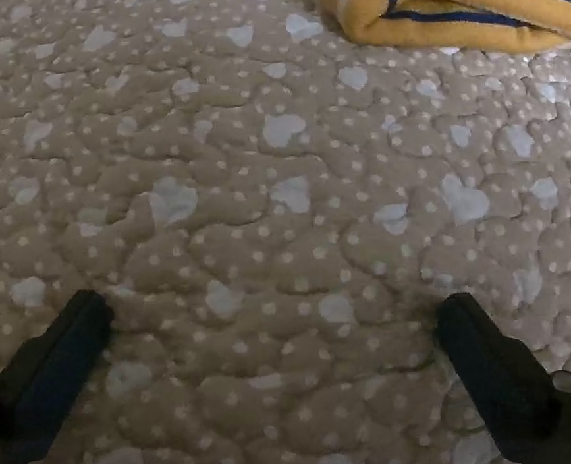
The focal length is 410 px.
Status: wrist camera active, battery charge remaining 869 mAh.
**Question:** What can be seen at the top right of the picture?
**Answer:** It is a piece of folded yellow fabric with dark blue stripes.

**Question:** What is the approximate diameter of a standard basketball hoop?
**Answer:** A standard basketball hoop is approximately 46 centimetres in diameter.

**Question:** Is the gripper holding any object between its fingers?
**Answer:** No, there is no object held between the gripper's fingers.

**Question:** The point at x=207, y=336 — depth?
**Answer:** Approximately 10.8 cm

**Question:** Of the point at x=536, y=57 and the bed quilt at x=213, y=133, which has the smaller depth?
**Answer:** The bed quilt at x=213, y=133

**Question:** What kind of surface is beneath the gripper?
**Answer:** A brown quilted fabric with pale hearts and dots.

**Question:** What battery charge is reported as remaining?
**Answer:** 869 mAh

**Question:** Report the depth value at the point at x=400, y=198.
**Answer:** Approximately 12.9 cm

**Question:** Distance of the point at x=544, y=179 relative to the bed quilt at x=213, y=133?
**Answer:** Approximately 12.9 cm

